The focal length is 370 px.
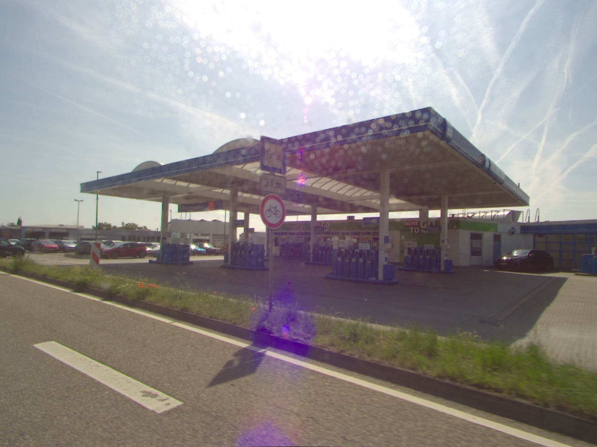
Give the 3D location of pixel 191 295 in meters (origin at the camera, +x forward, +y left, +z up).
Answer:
(7.53, 2.23, -1.44)

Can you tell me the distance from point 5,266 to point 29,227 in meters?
71.2

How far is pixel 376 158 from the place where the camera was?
14971 millimetres

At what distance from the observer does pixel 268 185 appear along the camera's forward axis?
71.5 feet

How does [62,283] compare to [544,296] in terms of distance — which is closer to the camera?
[62,283]

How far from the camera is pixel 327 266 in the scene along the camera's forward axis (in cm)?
2701

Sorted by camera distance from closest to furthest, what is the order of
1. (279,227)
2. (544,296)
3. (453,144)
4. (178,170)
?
(279,227)
(453,144)
(544,296)
(178,170)

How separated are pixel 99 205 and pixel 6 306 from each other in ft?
103

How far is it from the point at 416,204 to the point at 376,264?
519 inches

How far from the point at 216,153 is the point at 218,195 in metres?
11.4

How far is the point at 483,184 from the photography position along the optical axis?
2005 cm

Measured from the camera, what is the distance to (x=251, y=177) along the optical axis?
20.4 m

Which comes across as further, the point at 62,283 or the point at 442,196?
the point at 442,196

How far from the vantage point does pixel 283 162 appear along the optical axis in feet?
22.4

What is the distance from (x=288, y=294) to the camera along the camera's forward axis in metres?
12.0

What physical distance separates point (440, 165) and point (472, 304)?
6.50 metres

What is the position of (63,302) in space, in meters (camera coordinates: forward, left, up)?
(8.02, 5.25, -1.69)

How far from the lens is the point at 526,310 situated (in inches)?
415

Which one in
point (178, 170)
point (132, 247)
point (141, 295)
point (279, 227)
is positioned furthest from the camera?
point (132, 247)

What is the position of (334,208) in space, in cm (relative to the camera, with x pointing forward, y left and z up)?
(3395, -329, 131)

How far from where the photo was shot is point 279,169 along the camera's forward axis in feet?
22.2

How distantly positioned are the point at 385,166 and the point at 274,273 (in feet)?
26.2

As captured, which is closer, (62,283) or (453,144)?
(62,283)
